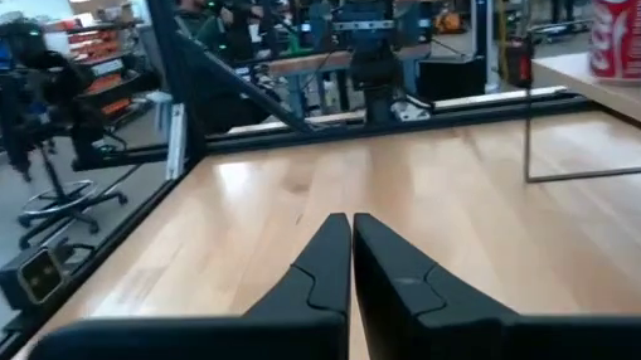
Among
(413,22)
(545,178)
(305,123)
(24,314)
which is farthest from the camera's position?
(305,123)

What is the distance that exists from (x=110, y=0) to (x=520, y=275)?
5.221m

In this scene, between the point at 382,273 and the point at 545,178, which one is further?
the point at 545,178

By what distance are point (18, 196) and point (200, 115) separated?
343.9cm

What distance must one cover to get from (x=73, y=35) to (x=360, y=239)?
5276 millimetres

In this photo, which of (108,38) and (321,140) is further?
(108,38)

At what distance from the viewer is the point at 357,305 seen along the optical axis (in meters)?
0.342

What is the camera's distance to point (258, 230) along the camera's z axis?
489mm

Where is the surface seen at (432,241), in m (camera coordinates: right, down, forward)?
(0.112, 0.061, 0.416)

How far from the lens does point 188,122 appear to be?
2.525ft

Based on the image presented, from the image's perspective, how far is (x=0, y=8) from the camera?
397.8 centimetres

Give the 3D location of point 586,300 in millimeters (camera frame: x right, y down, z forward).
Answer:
(201, 91, 314)

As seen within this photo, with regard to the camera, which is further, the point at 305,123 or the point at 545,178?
the point at 305,123

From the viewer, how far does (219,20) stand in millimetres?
2140

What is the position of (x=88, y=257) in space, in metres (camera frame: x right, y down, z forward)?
(-0.275, 0.092, 0.479)

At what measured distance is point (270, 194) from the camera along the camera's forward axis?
0.581 meters

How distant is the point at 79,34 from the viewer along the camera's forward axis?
4.361 metres

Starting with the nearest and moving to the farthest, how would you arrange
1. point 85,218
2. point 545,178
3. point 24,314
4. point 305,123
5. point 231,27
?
point 24,314 < point 545,178 < point 305,123 < point 231,27 < point 85,218

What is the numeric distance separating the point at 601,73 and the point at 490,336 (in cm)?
35.3

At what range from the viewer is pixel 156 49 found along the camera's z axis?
716 mm

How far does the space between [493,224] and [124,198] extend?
115.91 inches

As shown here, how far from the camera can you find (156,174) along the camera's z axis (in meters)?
0.737

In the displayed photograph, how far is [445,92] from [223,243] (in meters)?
2.638
